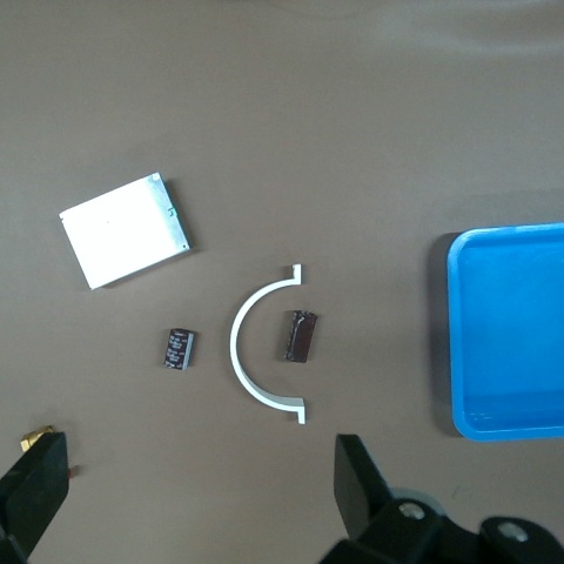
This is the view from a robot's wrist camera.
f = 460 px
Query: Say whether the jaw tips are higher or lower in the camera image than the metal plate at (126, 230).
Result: Lower.
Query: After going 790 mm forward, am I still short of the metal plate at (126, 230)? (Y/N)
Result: N.
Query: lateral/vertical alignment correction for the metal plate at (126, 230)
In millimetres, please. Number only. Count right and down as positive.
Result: [-113, -95]
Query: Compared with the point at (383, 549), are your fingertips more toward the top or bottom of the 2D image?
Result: Top.
